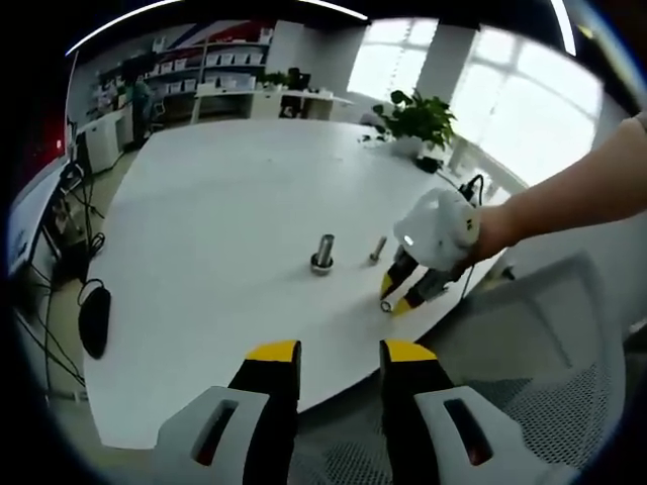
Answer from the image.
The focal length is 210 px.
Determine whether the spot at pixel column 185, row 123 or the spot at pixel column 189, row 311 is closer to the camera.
The spot at pixel column 189, row 311.

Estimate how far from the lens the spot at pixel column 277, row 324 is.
About 10.3 in from the camera.

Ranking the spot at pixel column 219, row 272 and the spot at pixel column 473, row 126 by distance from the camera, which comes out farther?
It's the spot at pixel column 473, row 126.

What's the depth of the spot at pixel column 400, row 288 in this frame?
It's 14.0 in away.

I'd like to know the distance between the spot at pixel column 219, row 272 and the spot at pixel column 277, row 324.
I get 4.8 in.

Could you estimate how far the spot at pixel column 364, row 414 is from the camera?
About 7.8 in from the camera.

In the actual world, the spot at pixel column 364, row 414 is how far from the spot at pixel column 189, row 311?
Straight line: 10.3 in.

